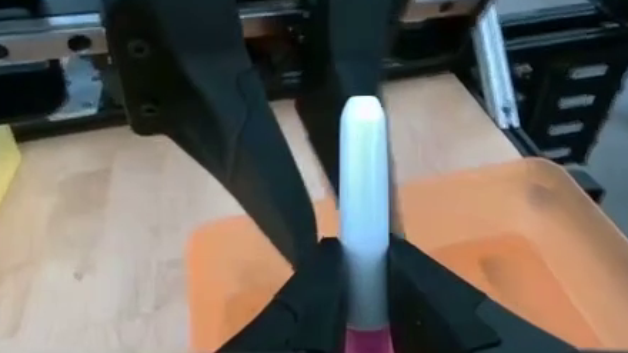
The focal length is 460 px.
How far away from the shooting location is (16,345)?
1.017 ft

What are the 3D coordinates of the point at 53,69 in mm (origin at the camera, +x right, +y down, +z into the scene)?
(-82, -34, 144)

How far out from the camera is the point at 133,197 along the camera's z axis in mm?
406

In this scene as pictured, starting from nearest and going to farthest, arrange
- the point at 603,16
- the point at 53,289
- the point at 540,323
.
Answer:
the point at 540,323
the point at 53,289
the point at 603,16

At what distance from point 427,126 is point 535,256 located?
0.17 metres

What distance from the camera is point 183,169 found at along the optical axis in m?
0.43

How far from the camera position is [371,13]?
12.7 centimetres

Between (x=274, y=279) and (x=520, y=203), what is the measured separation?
18.8 cm

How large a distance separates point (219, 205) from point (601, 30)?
0.49 m

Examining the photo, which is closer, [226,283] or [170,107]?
[170,107]

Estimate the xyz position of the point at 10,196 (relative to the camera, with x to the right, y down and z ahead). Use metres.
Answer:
(-0.275, 0.018, 0.417)

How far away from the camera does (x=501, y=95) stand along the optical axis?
45.2 cm

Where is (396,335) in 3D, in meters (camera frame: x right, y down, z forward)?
(0.016, 0.032, 0.092)

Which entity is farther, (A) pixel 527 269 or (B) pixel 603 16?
(B) pixel 603 16

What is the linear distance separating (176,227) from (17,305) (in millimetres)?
123

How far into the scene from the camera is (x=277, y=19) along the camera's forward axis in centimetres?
14.3

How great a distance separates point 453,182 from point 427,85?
0.740 ft

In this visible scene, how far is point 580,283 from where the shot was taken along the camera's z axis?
306 mm

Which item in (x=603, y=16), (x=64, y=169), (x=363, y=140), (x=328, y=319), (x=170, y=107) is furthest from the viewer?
(x=603, y=16)

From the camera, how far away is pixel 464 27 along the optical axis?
0.18 m

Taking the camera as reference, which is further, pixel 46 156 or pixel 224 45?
pixel 46 156

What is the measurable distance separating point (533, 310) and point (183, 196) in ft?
0.94

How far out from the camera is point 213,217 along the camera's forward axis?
0.38 meters
